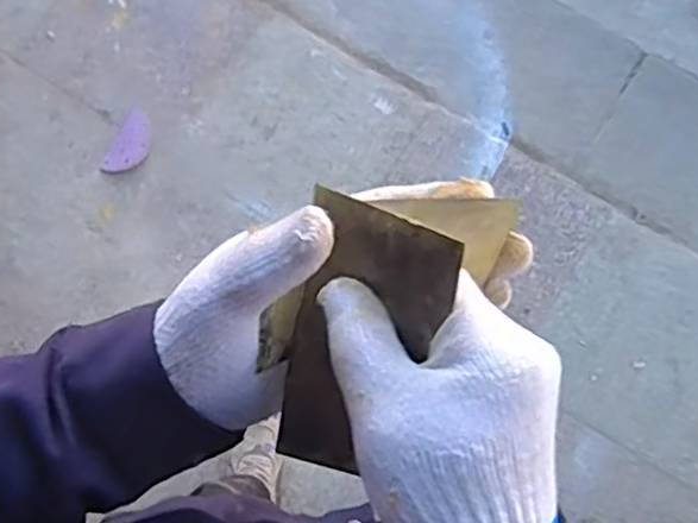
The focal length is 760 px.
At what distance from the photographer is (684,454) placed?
1.38m

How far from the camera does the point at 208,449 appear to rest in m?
0.38

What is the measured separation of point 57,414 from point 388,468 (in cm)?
15.0

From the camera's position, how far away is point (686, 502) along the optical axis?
1.37 meters

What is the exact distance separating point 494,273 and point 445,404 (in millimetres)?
95

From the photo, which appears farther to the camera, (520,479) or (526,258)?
(526,258)

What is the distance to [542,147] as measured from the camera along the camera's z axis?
4.924ft

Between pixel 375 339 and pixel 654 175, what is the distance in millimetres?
1328

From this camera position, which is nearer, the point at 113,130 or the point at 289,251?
the point at 289,251

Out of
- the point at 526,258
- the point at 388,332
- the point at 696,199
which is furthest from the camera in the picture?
the point at 696,199

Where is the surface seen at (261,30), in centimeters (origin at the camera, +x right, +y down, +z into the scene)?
(-18.3, -48.0, 156.2)

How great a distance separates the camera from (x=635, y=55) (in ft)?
5.07

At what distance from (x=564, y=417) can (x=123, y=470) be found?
118.3cm

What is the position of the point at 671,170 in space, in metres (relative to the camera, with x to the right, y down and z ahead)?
(0.620, -0.175, 1.498)

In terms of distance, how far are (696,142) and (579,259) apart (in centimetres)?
33.2

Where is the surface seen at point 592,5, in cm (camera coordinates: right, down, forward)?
(49.4, -52.1, 156.9)

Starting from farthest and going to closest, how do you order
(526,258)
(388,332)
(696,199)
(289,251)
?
1. (696,199)
2. (526,258)
3. (388,332)
4. (289,251)

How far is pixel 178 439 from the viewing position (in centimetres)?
36.3

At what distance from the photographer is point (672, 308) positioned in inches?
56.63

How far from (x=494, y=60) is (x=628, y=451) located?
78.8 cm

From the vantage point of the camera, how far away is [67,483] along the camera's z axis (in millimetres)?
331

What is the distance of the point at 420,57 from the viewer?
1552mm
